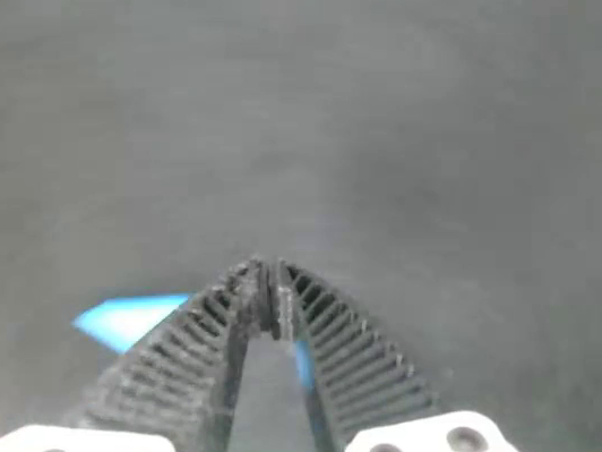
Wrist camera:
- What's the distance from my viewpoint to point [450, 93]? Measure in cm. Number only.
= 16.8
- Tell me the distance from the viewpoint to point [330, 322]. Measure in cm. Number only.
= 10.5
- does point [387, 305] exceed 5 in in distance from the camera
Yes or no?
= yes
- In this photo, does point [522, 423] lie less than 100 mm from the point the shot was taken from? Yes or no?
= no
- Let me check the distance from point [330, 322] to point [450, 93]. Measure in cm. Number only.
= 9.9
